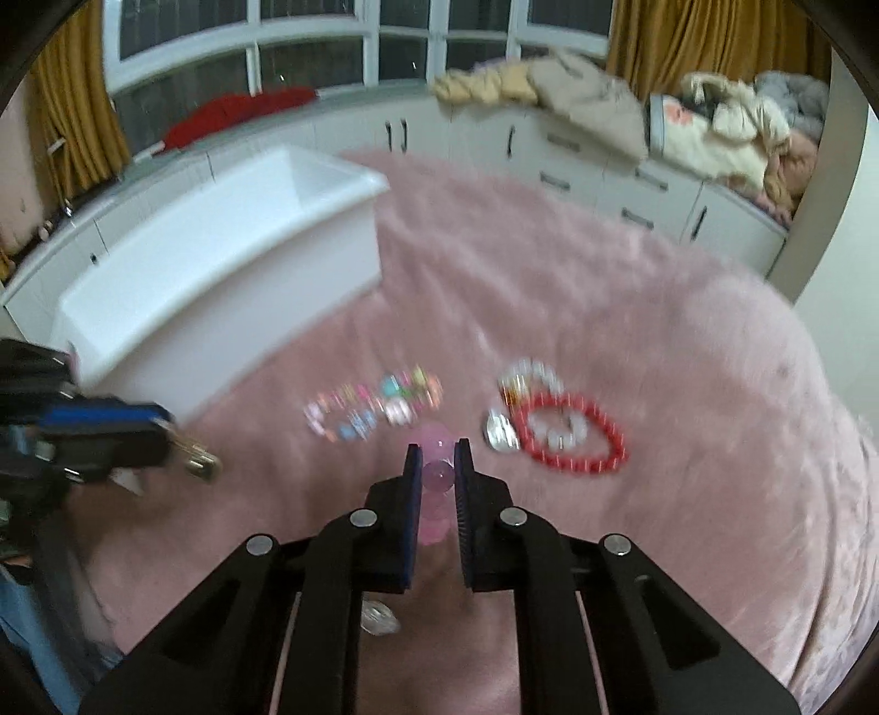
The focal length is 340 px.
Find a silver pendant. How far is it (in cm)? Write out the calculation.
Pixel: (501, 438)
Edge pixels: (490, 411), (508, 452)
Apparent size = √((508 − 490)² + (452 − 411)²) = 45 px
Physical size ≈ 2.9 cm
Distance = focal length × physical size ÷ apparent size = 340 × 2.9 ÷ 45 = 21.9 cm
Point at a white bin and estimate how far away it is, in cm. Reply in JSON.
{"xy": [227, 274], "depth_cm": 16.8}
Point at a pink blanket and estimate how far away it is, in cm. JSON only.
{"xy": [529, 289], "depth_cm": 27.5}
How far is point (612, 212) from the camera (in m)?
1.048
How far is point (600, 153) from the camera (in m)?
0.927
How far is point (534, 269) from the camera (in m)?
0.286
